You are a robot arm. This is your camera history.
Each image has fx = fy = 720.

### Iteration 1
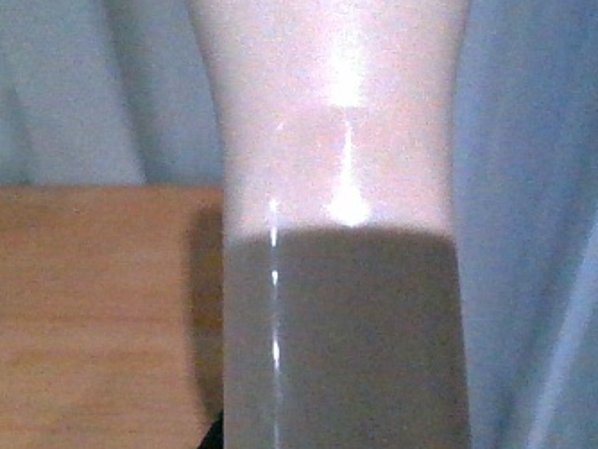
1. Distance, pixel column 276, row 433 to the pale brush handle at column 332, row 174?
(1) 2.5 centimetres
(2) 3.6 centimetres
1
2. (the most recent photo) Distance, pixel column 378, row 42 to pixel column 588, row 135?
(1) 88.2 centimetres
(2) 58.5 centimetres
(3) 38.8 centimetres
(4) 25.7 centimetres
2
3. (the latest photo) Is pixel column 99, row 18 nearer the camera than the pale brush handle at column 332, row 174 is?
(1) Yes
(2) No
2

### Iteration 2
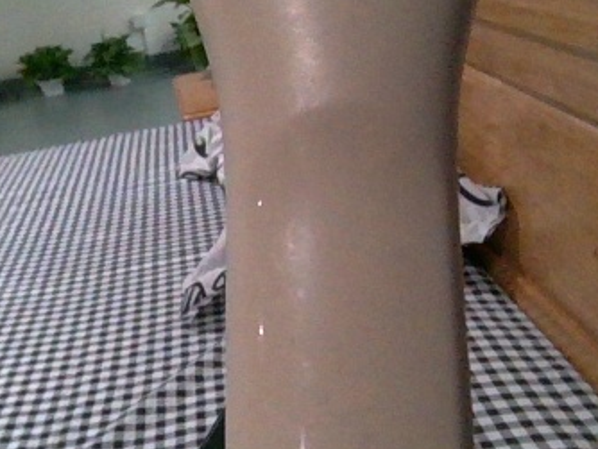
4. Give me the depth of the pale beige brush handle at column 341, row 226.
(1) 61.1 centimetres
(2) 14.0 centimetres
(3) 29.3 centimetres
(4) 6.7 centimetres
4
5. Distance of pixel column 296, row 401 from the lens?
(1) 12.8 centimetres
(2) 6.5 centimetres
2
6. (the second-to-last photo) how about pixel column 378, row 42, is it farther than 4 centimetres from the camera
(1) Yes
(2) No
1
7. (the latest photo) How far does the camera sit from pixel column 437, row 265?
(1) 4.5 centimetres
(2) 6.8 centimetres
2
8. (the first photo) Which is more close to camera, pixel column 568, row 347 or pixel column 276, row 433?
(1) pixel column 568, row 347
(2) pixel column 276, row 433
2
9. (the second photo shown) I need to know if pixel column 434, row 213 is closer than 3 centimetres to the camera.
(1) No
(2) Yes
1
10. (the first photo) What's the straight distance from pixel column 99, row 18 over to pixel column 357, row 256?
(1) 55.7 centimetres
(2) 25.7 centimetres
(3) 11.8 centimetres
1
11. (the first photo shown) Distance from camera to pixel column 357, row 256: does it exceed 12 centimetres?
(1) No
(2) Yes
1
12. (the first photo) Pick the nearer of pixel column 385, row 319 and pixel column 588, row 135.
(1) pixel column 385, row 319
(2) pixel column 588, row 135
1
